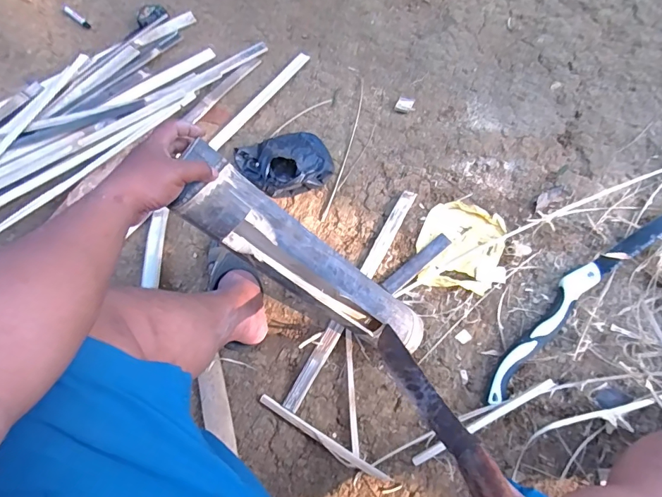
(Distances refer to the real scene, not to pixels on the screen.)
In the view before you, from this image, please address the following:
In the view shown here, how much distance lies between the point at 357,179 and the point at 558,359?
0.53 meters

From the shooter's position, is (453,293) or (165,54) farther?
(165,54)

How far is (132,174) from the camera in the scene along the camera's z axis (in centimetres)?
43.4

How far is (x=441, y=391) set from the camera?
719mm

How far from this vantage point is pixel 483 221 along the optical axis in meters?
0.83

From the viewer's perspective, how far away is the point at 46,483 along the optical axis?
0.31m

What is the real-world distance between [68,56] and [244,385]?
107.6 cm

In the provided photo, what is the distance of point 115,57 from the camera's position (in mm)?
1127

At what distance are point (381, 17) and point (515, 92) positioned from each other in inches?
17.45

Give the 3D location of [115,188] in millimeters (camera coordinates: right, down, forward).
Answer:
(-210, -59, 416)

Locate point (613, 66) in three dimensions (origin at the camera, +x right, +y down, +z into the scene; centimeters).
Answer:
(70.1, -45.1, 99.2)

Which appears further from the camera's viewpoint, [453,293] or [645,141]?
[645,141]

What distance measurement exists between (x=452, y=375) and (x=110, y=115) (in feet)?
3.27

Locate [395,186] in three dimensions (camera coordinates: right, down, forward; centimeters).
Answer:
(14.4, -13.7, 90.7)

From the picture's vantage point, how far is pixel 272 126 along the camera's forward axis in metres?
1.04

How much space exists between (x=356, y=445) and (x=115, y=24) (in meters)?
1.29

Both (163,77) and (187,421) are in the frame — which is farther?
(163,77)

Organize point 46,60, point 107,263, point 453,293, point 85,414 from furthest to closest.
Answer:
point 46,60, point 453,293, point 107,263, point 85,414

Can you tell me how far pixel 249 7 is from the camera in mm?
1230

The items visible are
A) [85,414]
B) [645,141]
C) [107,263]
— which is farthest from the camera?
[645,141]

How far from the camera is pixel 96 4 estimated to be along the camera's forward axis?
127.2cm

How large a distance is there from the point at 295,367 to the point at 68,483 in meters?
0.48

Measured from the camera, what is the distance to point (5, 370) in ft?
0.92
